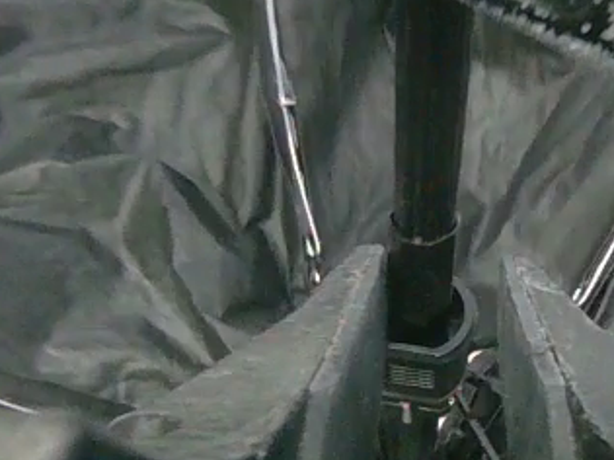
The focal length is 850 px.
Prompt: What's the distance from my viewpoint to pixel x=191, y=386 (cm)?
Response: ~9.3 centimeters

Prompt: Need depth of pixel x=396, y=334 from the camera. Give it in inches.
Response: ~5.3 inches

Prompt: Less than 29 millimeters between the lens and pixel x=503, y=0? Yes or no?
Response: no

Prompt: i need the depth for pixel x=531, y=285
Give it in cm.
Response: ~12.2 centimeters

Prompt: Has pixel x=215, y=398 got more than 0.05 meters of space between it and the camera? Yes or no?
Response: yes

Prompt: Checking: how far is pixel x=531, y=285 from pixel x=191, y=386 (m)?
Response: ~0.054 meters

